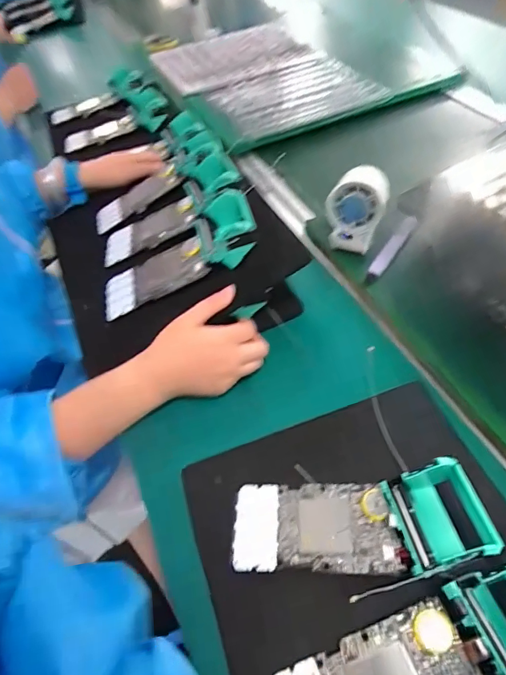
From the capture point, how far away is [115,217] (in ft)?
1.990

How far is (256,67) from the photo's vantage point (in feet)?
3.063

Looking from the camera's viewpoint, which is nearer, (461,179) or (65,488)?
(65,488)

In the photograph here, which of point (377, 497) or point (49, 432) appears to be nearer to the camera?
point (377, 497)

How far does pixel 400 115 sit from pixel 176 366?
695 mm

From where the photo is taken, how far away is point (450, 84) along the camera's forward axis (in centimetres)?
85.2

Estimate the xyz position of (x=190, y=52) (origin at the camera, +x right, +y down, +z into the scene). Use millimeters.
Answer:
(-164, -747, 1108)

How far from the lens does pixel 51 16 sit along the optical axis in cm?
143.0

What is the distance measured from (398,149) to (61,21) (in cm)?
132.2

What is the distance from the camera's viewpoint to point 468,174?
19.03 inches

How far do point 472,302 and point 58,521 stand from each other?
483mm

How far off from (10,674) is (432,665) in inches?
10.26

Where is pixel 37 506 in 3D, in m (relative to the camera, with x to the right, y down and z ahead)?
(-0.190, 0.149, 0.373)

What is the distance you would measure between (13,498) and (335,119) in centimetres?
77.4

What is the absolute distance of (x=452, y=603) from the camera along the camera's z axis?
29.0 centimetres

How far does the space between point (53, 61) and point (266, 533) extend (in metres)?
1.837

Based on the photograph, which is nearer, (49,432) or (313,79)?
(49,432)

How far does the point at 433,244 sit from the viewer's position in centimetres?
50.6

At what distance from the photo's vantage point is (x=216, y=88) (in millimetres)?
919

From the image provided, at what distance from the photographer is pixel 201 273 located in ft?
1.523

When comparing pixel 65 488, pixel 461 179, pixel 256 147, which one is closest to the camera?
pixel 65 488

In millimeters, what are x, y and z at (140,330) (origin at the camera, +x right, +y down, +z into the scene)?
(-139, -8, 520)

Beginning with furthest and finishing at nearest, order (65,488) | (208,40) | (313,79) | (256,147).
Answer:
(208,40) → (313,79) → (256,147) → (65,488)
